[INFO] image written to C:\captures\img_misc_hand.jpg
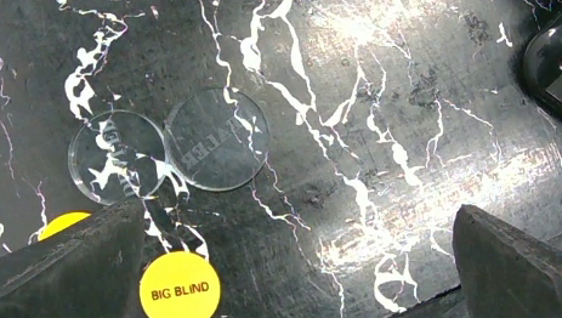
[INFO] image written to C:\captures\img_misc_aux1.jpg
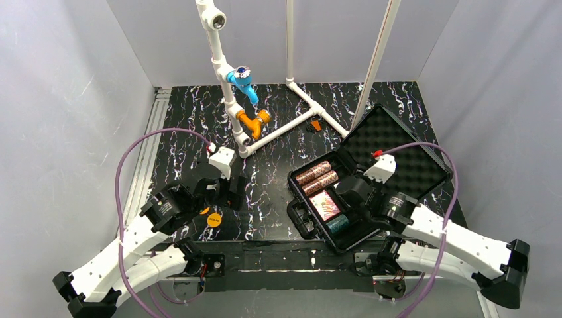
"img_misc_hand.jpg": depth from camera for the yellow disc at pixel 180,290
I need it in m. 0.320
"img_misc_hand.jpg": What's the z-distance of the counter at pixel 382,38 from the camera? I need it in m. 0.324
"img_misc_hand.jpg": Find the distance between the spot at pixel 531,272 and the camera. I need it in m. 0.098
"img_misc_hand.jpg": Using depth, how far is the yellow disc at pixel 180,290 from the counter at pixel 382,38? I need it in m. 0.198
